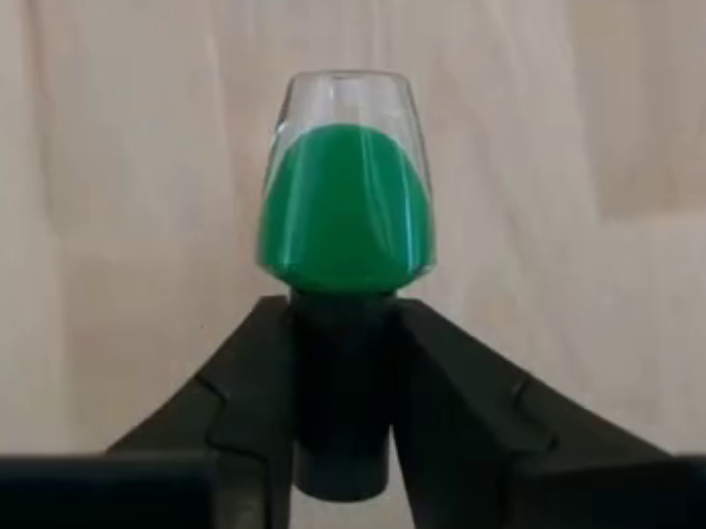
Operator: Looking at the picture, what's the actual width of the green bottle, in m? Number only.
Robot: 0.022
Operator: From where this photo was taken, how far away is the green bottle, in m? Number only.
Robot: 0.088
Operator: The green bottle — how long is it, in m? Number only.
Robot: 0.032
